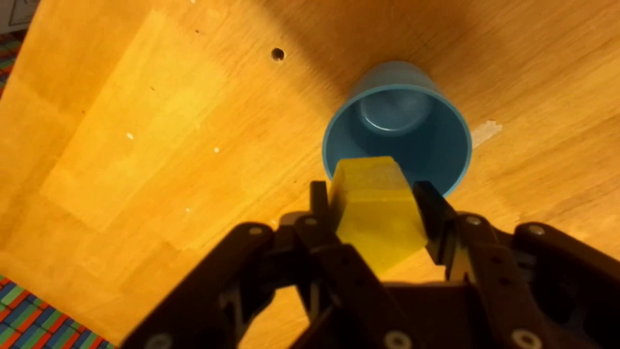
> Along the camera's optical axis, how much farther is the spot at (426, 165) than the yellow block at (380, 213) (inches)? Just the number.
3.2
> Along the camera's optical axis, how much farther is the spot at (446, 49) than the spot at (459, 120) (inches)? Just the number.
2.4
> Along the camera's optical axis, how much farther is the spot at (188, 160) than the spot at (471, 54) (inches)? Just the number.
3.5
> Along the camera's optical axis, how much farther is the spot at (72, 129) than the spot at (371, 123) (inches)? Just the number.
2.6
> Please estimate how far the yellow block at (380, 213) lies from the spot at (371, 123). Give it in inches. Just the number.
5.3
> How far off is the spot at (188, 160) from the spot at (72, 129) (inches)? Just the number.
4.4
> Could you work out the distance between the spot at (426, 165) and the spot at (459, 120) (inches)? Just the number.
2.1
